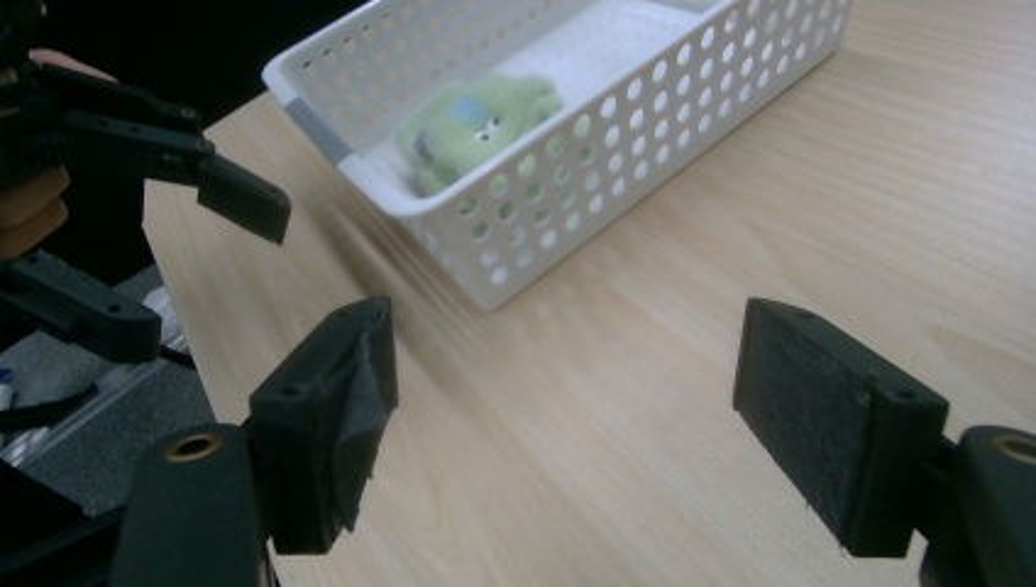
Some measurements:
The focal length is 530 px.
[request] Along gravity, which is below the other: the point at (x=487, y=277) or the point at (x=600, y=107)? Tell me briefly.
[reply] Of the point at (x=487, y=277) and the point at (x=600, y=107), the point at (x=487, y=277) is lower.
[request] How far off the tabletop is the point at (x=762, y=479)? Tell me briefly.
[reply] Relative to the tabletop, the height of the point at (x=762, y=479) is 0.000 m.
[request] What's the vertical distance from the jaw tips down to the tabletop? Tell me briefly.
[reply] The tool tip's height over the tabletop is 0.115 m.
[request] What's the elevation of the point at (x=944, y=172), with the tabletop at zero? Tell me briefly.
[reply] Measured up from the tabletop, the point at (x=944, y=172) is at 0.000 m.
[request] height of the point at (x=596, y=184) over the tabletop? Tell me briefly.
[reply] The point at (x=596, y=184) is 0.037 m above the tabletop.
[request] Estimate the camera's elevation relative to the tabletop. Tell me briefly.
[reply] The camera is 0.207 m above the tabletop.
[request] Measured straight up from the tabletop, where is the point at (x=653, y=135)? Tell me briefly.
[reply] Measured up from the tabletop, the point at (x=653, y=135) is at 0.041 m.
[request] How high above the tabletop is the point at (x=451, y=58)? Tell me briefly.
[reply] The point at (x=451, y=58) is 0.024 m above the tabletop.
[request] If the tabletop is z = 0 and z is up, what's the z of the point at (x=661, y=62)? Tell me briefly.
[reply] The point at (x=661, y=62) is 0.071 m above the tabletop.
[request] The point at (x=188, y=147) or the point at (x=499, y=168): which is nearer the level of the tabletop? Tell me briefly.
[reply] The one that's lower is the point at (x=499, y=168).
